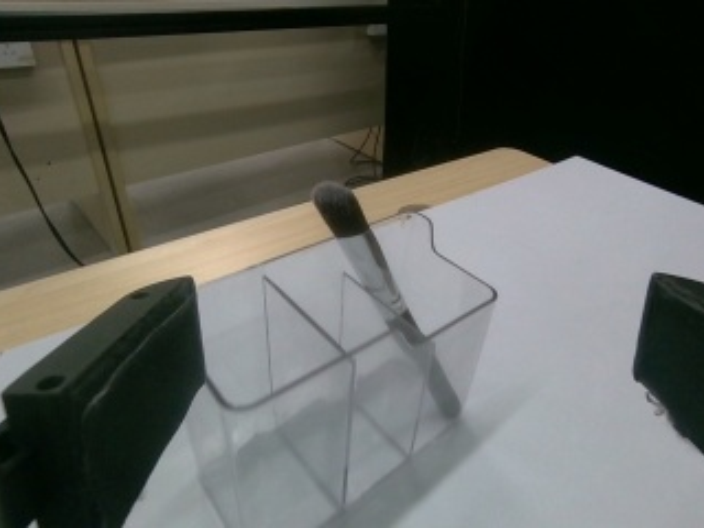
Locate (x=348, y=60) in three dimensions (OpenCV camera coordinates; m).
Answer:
(-0.010, -0.694, 1.628)

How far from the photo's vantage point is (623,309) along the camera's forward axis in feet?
1.107

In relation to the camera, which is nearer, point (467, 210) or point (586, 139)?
point (467, 210)

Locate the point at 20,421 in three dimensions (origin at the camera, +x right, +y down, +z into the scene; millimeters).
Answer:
(-40, 19, 59)

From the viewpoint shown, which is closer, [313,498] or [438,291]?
[313,498]

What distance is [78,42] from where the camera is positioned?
1.135 meters

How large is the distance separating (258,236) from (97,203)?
1133 mm

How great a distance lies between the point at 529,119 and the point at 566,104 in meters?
0.125

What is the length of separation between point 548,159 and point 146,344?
4.168ft

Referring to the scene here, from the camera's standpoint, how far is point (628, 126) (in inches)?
38.39

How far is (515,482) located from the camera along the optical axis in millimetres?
225

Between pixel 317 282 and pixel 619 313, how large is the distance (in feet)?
0.793

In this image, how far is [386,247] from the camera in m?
0.231

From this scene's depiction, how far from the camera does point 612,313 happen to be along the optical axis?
33.4cm

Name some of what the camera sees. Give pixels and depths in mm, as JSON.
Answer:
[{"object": "organiser", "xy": [280, 438], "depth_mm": 153}]

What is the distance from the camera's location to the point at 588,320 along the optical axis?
32.7 centimetres

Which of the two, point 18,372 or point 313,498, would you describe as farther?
point 18,372

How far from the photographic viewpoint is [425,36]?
1.255 meters
